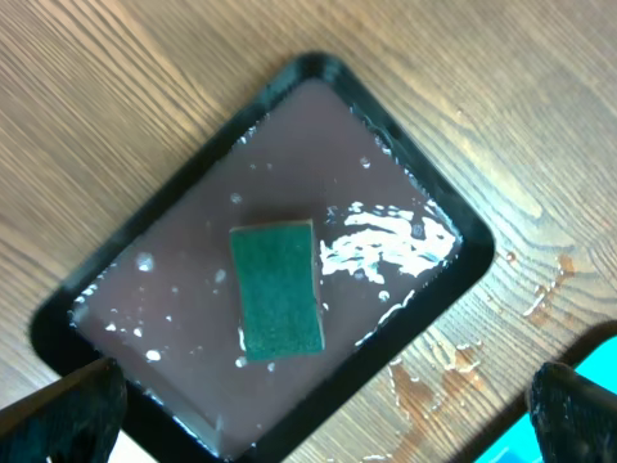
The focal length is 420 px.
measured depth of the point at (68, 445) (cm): 8.0
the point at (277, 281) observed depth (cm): 28.0
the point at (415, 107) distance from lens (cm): 29.9
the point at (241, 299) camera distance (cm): 28.2
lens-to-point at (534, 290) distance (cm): 31.5
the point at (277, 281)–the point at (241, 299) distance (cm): 2.7
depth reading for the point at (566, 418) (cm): 7.8
